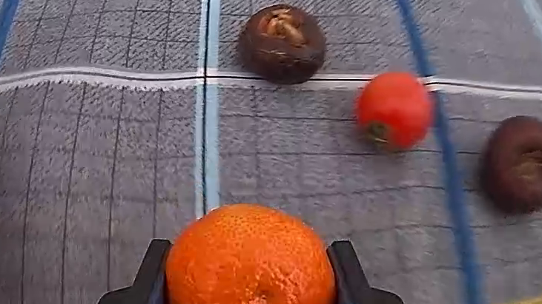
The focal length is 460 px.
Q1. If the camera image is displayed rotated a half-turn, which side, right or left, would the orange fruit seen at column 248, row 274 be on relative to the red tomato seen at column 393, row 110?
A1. right

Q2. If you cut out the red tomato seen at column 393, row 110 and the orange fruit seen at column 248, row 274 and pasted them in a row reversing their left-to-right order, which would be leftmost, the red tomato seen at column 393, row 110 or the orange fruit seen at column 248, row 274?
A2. the red tomato

